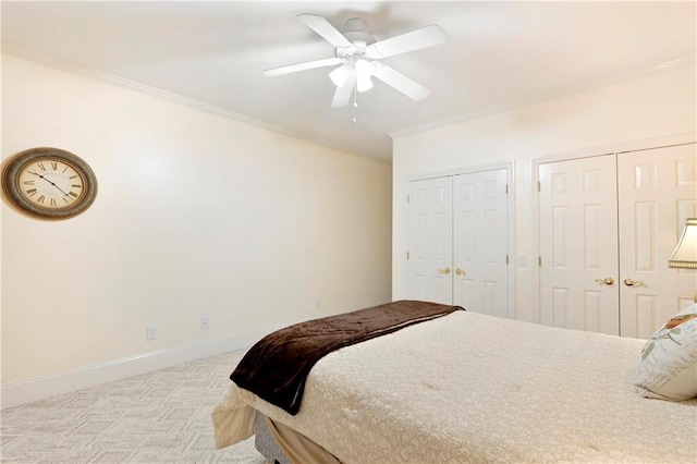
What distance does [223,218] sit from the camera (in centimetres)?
344

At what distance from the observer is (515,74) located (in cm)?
259

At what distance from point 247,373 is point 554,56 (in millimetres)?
2897

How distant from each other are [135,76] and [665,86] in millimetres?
4186

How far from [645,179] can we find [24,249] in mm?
4704

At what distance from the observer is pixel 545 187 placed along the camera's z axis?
9.78ft

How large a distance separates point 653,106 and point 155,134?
417 centimetres

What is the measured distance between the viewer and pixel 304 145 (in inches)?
166

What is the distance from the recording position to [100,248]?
2.66 meters

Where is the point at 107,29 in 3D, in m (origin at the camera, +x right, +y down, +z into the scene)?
(-1.56, -1.31, 2.09)

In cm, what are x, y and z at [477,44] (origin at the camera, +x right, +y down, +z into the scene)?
(87, -127, 217)

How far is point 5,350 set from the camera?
2.26 metres

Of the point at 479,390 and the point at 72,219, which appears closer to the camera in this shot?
the point at 479,390

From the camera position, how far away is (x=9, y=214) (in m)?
2.29

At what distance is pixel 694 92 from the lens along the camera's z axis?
2355mm

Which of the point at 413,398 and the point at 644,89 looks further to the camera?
the point at 644,89

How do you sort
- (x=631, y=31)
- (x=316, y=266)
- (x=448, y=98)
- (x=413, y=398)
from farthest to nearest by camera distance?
(x=316, y=266)
(x=448, y=98)
(x=631, y=31)
(x=413, y=398)

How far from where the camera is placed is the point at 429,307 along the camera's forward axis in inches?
99.0

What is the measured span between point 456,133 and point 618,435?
3137mm

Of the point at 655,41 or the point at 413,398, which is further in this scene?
the point at 655,41

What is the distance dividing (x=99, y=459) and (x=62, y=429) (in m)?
0.51

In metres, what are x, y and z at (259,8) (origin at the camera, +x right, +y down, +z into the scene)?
(-0.51, -1.29, 1.85)

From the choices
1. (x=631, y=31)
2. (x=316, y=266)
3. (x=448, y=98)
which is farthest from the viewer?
(x=316, y=266)
